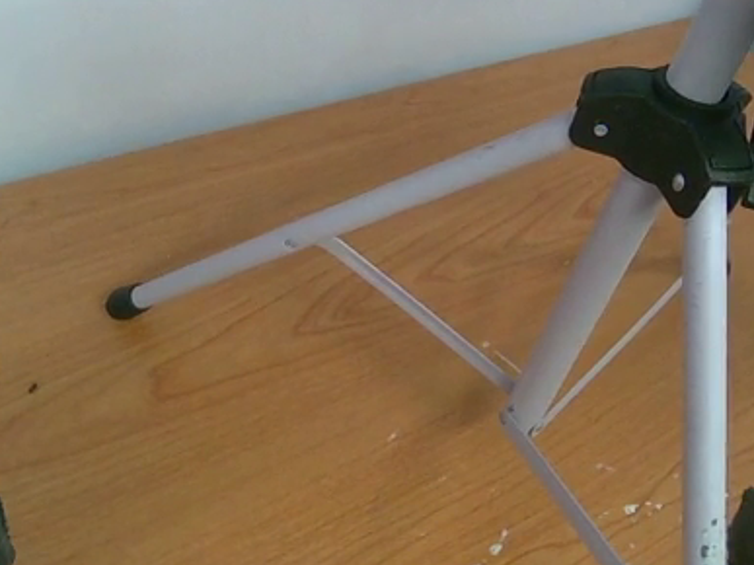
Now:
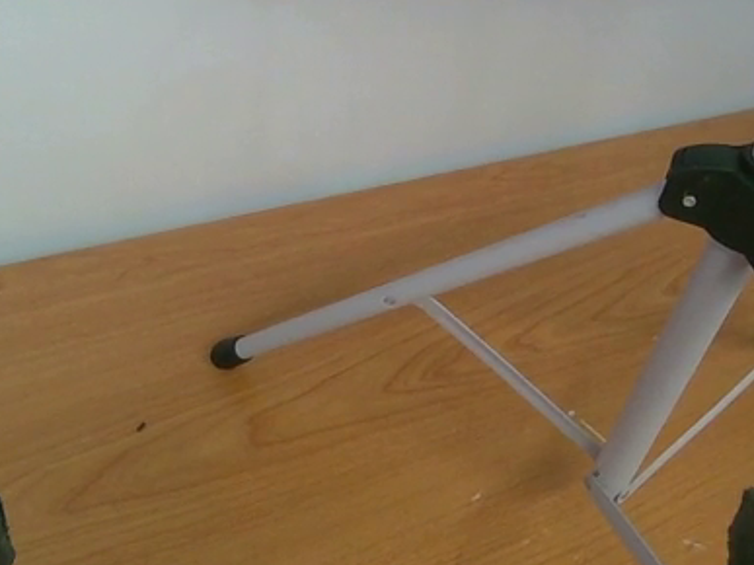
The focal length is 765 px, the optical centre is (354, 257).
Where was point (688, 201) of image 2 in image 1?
[600, 130]
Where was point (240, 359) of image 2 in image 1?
[138, 309]
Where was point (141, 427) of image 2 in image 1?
[33, 388]
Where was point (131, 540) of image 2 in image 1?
[28, 510]
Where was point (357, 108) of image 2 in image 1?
[254, 31]
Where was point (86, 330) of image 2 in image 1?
out of view
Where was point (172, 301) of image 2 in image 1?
[61, 248]
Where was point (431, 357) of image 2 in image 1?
[342, 294]
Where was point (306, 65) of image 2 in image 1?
out of view
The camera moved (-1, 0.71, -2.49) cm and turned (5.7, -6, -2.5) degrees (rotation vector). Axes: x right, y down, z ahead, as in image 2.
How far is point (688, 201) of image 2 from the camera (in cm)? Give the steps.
Same point in image 1: (600, 130)
Lens distortion: small
Without the rotation = (600, 130) rotated by (-5.7, 6, 2.5) degrees = (692, 217)
Parallax in y = 217 − 201 = 16 px
Pixels from centre = 217 − 257 = -40 px
Depth = (focal length × move down − pixels from centre × move ahead) ÷ parallax = (765 × 0.71 − (-40) × (-2.49)) ÷ 16 = (543.15 − 99.6) ÷ 16 = 443.55 ÷ 16 = 27.7 cm
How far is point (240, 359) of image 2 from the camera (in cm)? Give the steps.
Same point in image 1: (138, 309)
Lens distortion: small
Without the rotation = (138, 309) rotated by (-5.7, 6, 2.5) degrees = (217, 376)
Parallax in x = 217 − 240 = -23 px
Pixels from centre = 217 − 354 = -137 px
Depth = (focal length × move right − pixels from centre × move ahead) ÷ parallax = (765 × (-1) − (-137) × (-2.49)) ÷ (-23) = (-765 − 341.13) ÷ (-23) = -1106.13 ÷ (-23) = 48.1 cm
